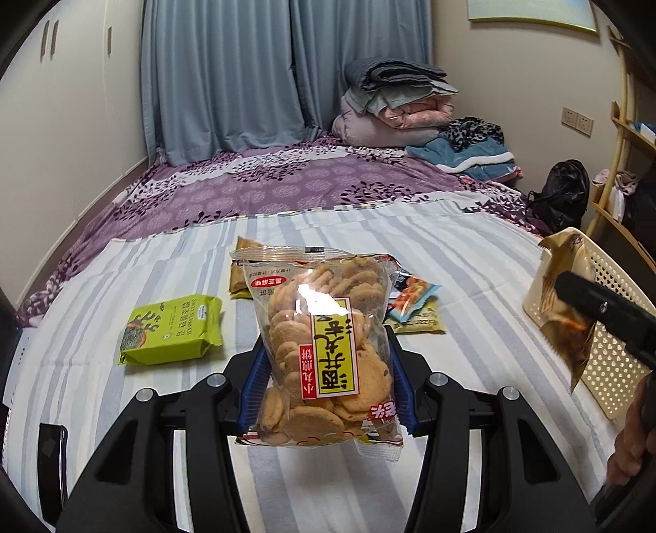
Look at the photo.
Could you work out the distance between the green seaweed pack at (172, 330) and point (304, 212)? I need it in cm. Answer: I get 51.5 centimeters.
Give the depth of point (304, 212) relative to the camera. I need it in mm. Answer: I'd say 691 millimeters.
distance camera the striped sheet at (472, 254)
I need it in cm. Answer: That's 40.0 centimeters.
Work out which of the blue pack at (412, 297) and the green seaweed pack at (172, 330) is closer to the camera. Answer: Should be the green seaweed pack.
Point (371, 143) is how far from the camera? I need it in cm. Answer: Its depth is about 123.8 centimeters.
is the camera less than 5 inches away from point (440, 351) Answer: No.
